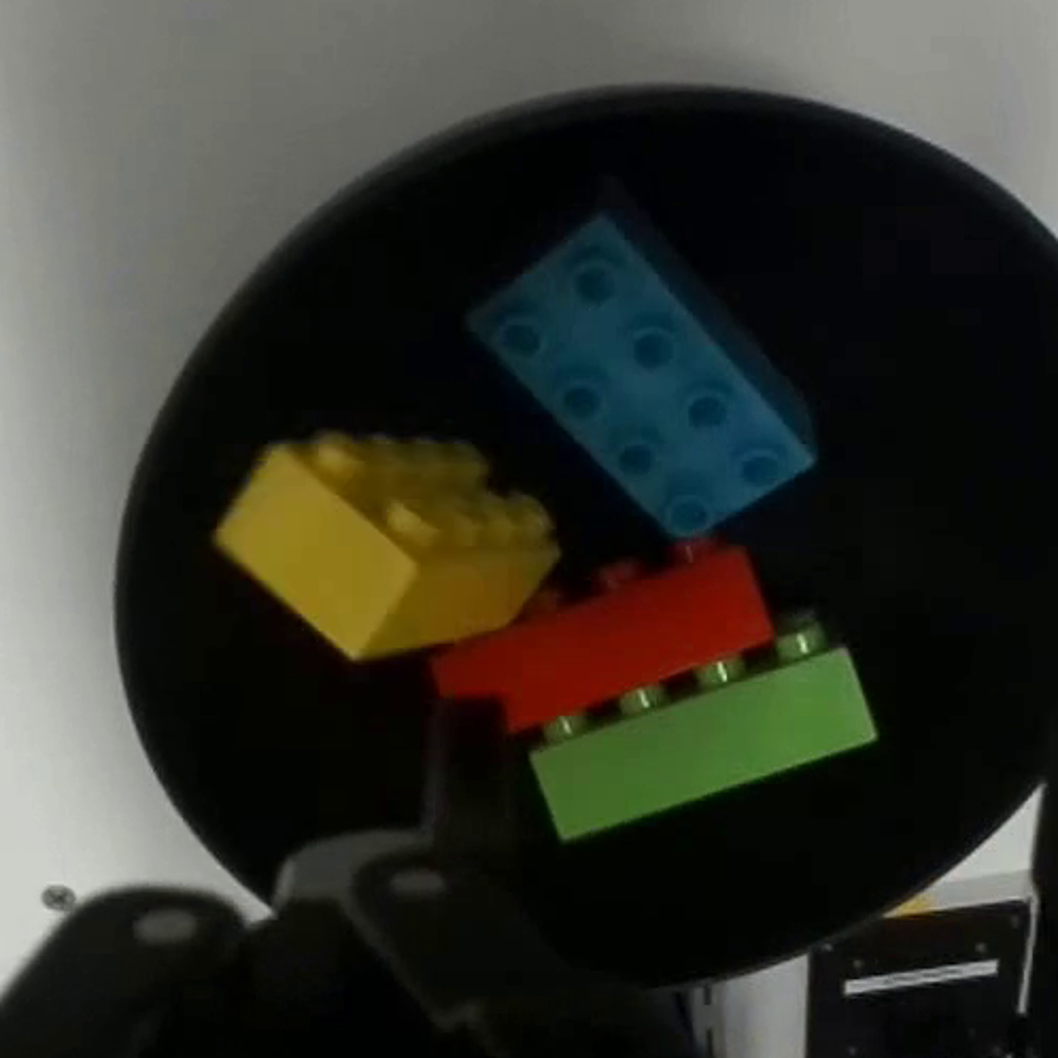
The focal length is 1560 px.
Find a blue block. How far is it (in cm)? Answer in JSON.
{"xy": [646, 381], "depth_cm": 26.1}
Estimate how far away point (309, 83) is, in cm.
26.6
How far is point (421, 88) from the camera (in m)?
0.268
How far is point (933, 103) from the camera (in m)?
0.279
